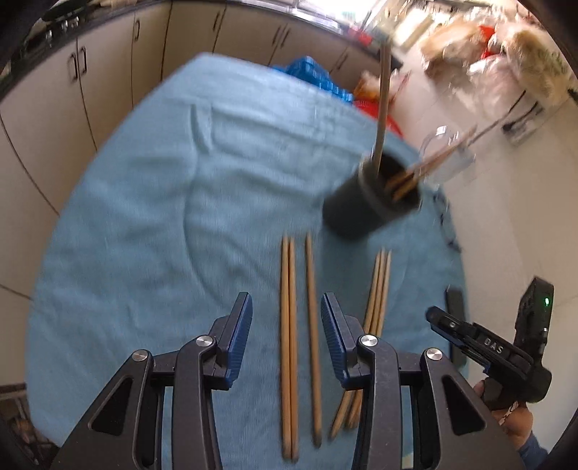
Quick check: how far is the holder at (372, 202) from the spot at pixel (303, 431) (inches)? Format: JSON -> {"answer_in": 9.5}
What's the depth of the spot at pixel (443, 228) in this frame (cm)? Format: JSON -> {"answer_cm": 40.6}
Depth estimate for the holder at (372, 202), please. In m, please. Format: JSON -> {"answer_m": 0.205}
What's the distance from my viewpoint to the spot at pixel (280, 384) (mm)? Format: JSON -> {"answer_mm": 178}
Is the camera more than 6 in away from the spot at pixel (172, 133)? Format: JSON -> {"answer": true}
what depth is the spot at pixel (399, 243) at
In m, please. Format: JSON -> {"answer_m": 0.320}
